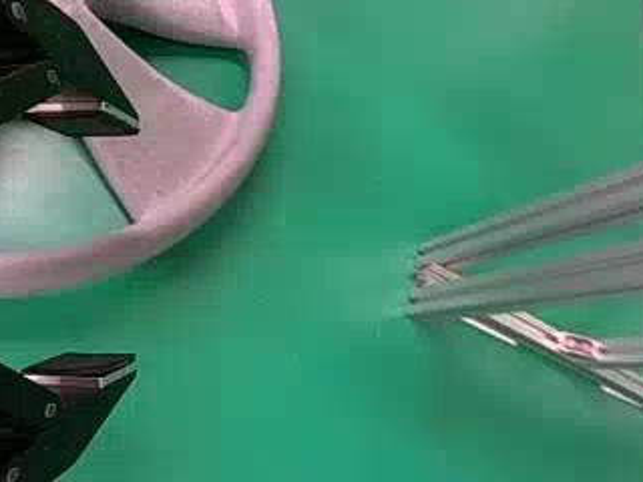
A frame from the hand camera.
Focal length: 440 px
<question>which is deeper the point at column 183, row 324 or the point at column 390, row 227</question>
<answer>the point at column 390, row 227</answer>
<question>which is deeper the point at column 422, row 183 or the point at column 276, row 221</question>
<answer>the point at column 422, row 183</answer>
<question>which is deeper the point at column 571, row 89 or the point at column 485, row 422</question>
<answer>the point at column 571, row 89</answer>
<question>For this image, is the point at column 139, row 450 less than 53 cm away from the camera?</question>
<answer>yes</answer>
<question>How far are the point at column 571, row 89 and the point at column 276, row 221 from each other?</question>
<answer>45.2 cm</answer>
<question>Can you estimate how far the point at column 485, row 422 is from the point at column 139, row 450?</question>
<answer>25.1 cm</answer>
